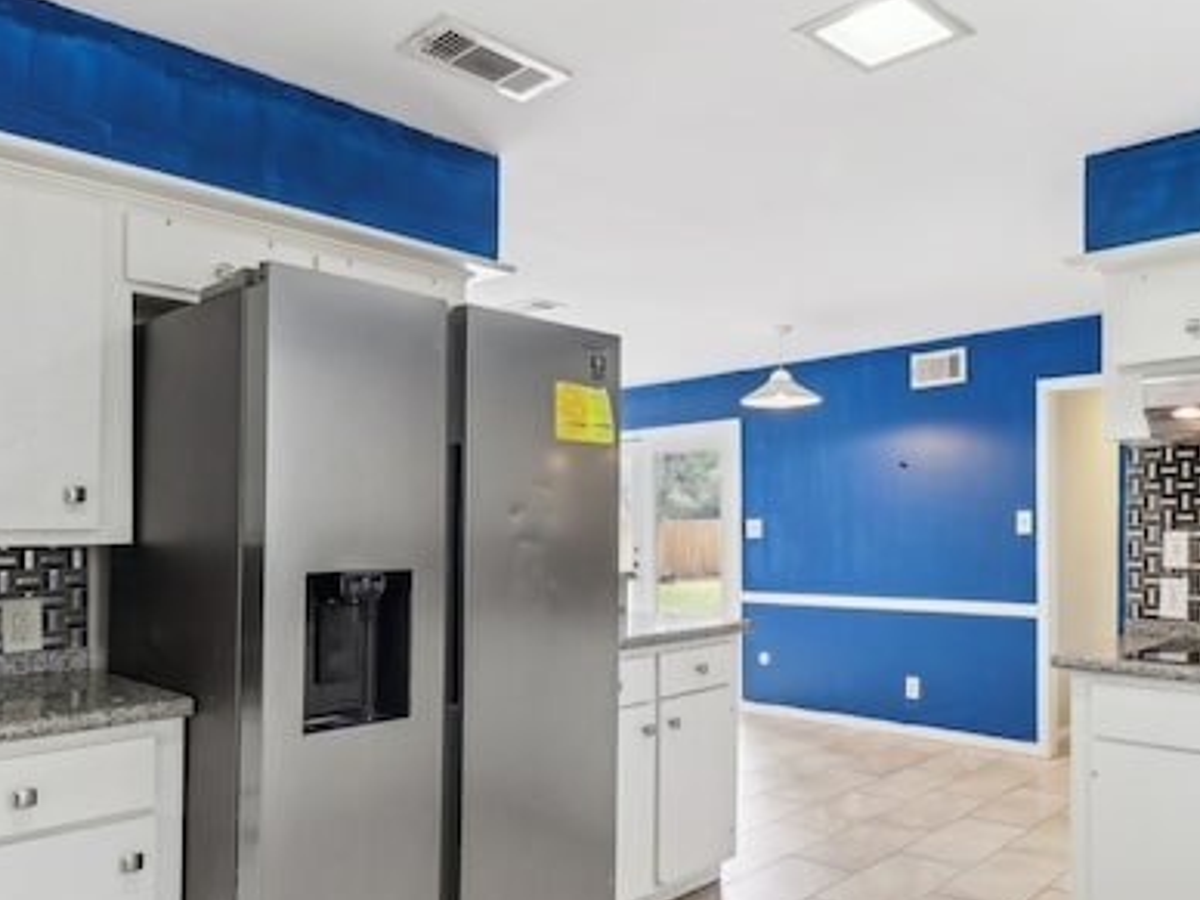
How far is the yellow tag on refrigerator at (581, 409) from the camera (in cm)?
245.5
